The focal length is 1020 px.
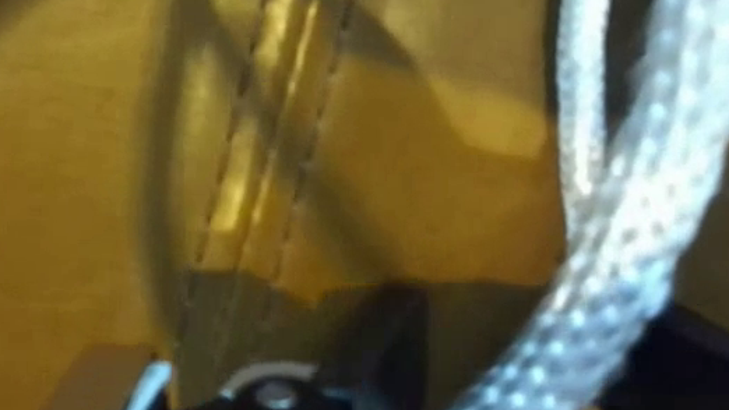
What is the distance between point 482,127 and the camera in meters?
0.146

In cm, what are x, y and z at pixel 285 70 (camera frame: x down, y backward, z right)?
(-1.9, -14.2, -1.1)

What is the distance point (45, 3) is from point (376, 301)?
61 mm

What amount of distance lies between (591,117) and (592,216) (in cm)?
1.4

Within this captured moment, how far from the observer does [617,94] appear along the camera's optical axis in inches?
5.70

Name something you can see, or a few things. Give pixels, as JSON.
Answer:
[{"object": "rope", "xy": [701, 46]}]

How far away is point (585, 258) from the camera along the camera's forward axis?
0.466 feet

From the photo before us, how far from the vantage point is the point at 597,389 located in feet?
0.479

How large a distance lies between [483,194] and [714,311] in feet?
0.131

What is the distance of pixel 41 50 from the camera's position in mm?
139

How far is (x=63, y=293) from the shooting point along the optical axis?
0.148 meters

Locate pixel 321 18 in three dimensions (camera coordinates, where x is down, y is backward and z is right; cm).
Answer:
(-2.6, -14.1, -0.6)

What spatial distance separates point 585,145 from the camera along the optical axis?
144mm

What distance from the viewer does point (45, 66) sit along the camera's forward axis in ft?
0.457
